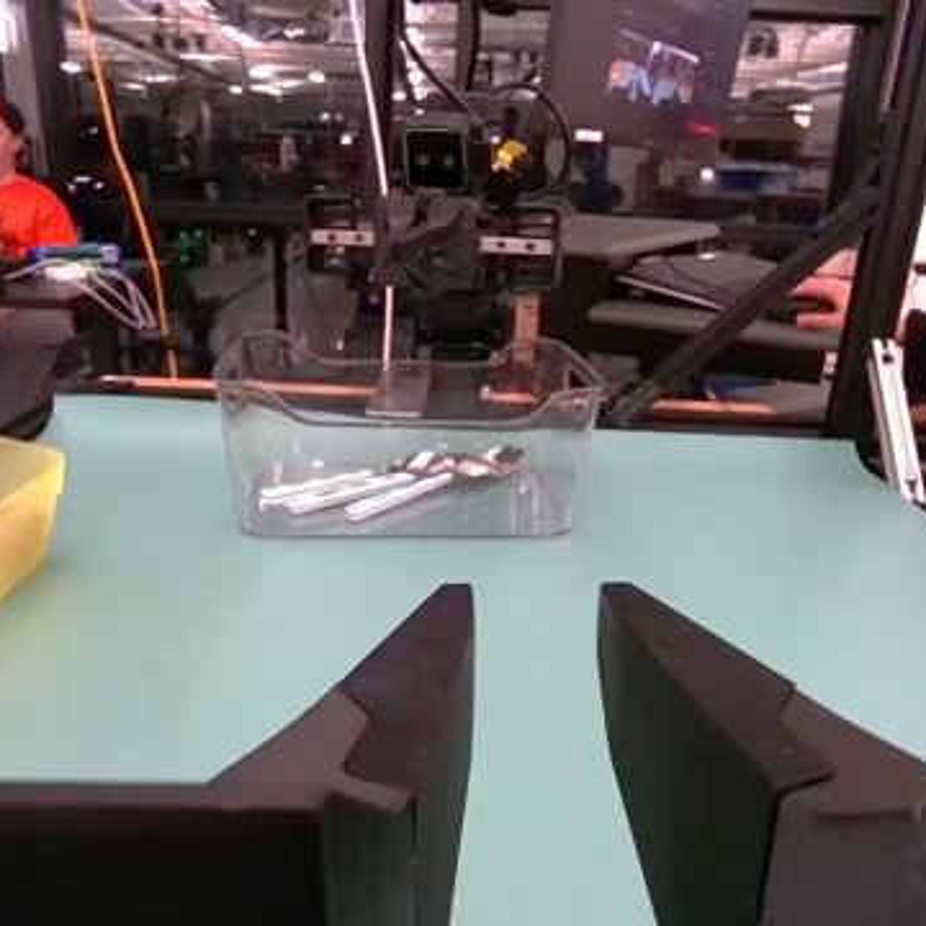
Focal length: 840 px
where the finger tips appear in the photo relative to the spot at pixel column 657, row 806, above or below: above
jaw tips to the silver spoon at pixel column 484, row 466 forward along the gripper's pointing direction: 16 inches
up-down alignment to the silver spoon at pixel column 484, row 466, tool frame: down by 5 inches
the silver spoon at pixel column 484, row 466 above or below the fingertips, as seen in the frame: above
